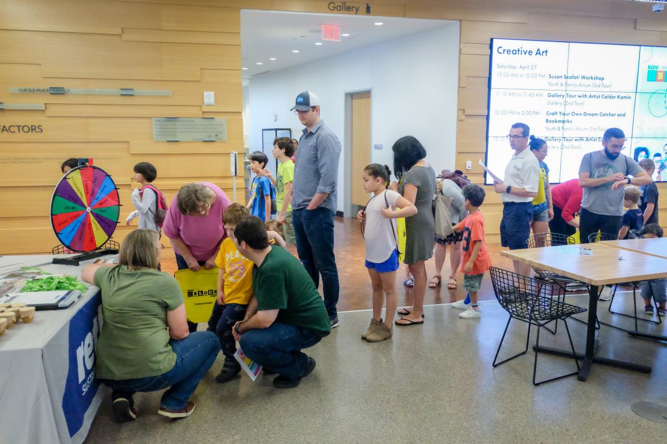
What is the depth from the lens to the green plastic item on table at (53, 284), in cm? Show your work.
Opposite edges: (21, 287), (87, 288)
Real span across the view: about 34.1 cm
Span in the image = sqrt((87 - 21)^2 + (288 - 287)^2) = 66 px
Focal length: about 500 px
Depth = focal length * real span / span in the image = 500 * 34.1 / 66 = 258.3 cm
